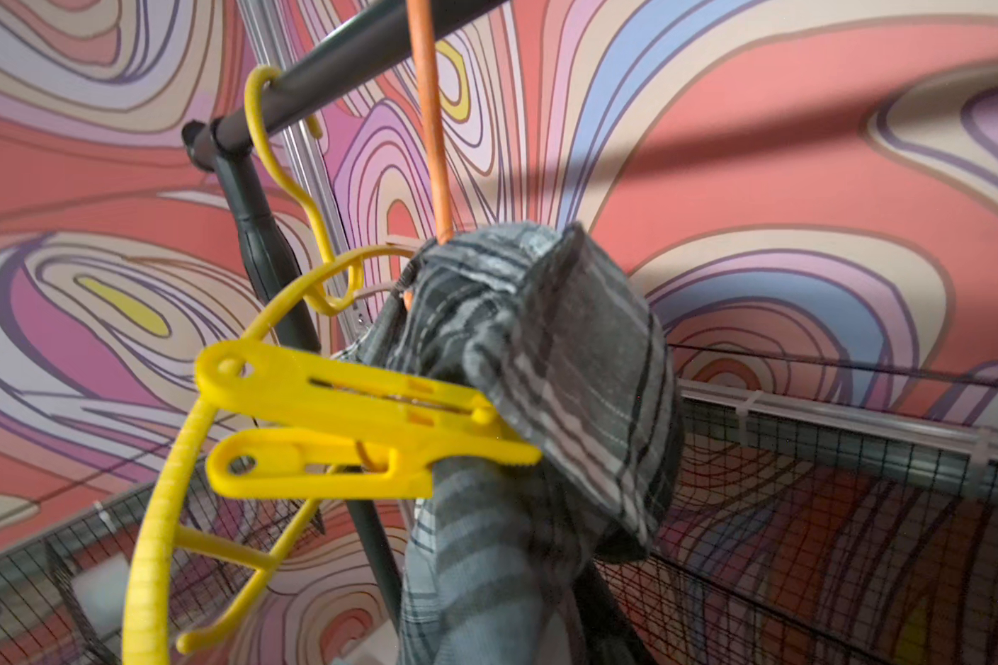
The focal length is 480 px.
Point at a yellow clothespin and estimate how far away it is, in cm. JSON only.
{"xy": [363, 417], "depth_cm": 7.4}
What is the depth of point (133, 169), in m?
0.559
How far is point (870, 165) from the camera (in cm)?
29.5
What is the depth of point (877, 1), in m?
0.266
